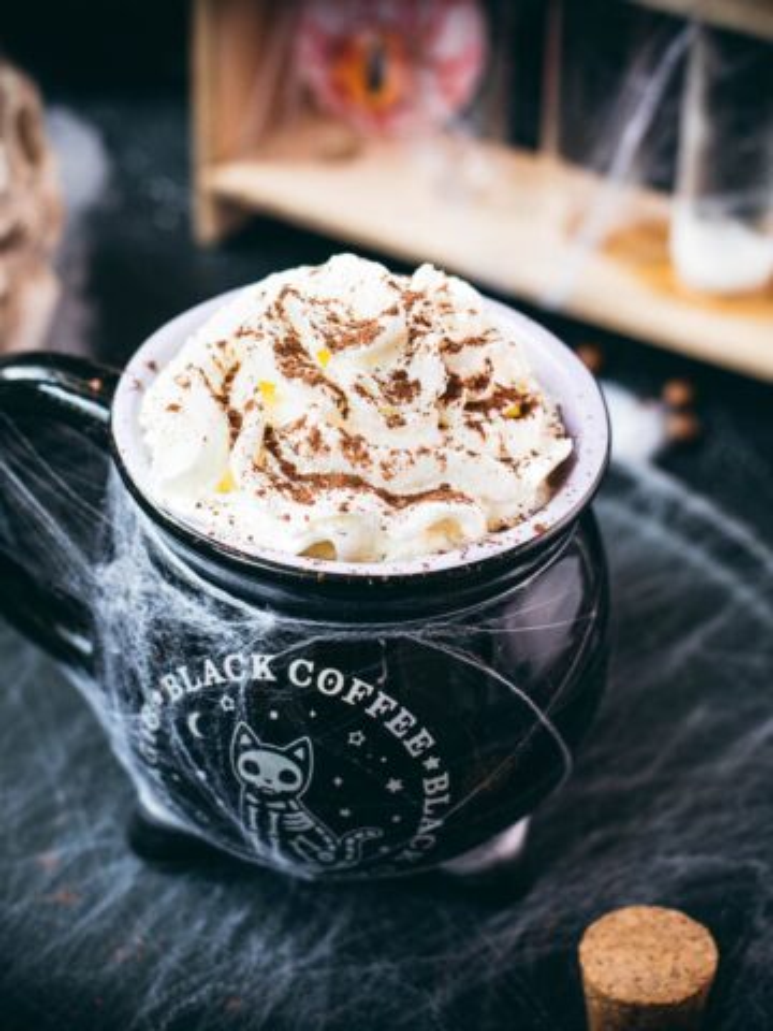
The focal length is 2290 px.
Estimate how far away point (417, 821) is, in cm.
42.9
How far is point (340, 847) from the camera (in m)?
0.43
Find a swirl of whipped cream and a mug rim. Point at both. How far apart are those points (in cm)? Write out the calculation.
Swirl of whipped cream: at (351, 417), depth ≈ 41.9 cm
Mug rim: at (424, 568), depth ≈ 39.8 cm
Difference in the image plane ≈ 3.0 cm
Depth difference = 41.9 − 39.8 = 2.1 cm
Distance = √(difference in the image plane² + depth difference²) = √(3.0² + 2.1²) = 3.7 cm
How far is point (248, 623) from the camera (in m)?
0.41
